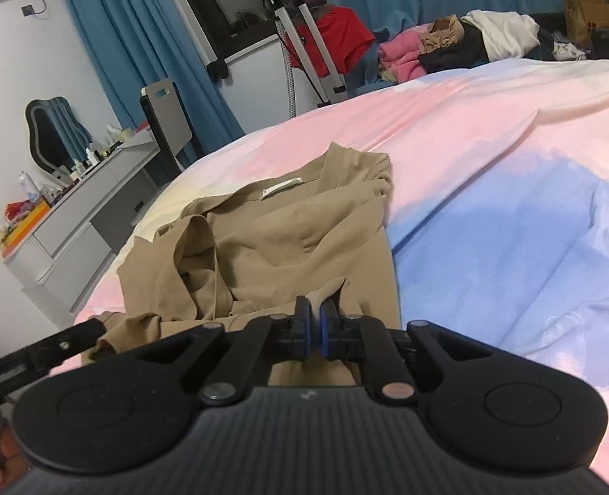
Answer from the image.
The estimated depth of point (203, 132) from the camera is 1571 millimetres.
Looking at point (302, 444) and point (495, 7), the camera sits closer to point (302, 444).
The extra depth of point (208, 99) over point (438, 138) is 1160 millimetres.
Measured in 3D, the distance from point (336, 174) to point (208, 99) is 1462 millimetres.
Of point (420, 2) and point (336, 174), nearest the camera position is point (336, 174).
